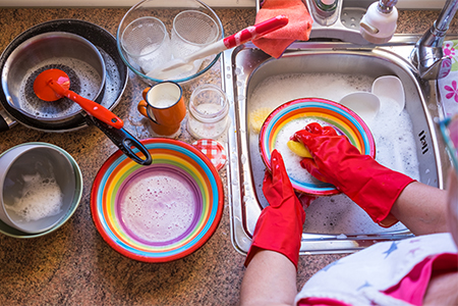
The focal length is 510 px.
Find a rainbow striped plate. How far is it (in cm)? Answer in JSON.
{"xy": [158, 202], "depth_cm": 85.2}
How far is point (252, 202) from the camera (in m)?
0.879
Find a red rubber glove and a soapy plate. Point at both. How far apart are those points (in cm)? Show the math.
Red rubber glove: pixel (352, 172), depth ≈ 85.3 cm
Soapy plate: pixel (322, 117), depth ≈ 93.5 cm
Gap across the image ≈ 10.3 cm
Depth gap = 93.5 - 85.3 = 8.2 cm
Distance = sqrt(gap across the image^2 + depth gap^2) = sqrt(10.3^2 + 8.2^2) = 13.2 cm
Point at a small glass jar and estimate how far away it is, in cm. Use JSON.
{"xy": [208, 112], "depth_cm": 92.2}
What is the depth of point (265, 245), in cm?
79.7
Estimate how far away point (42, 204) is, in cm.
81.4
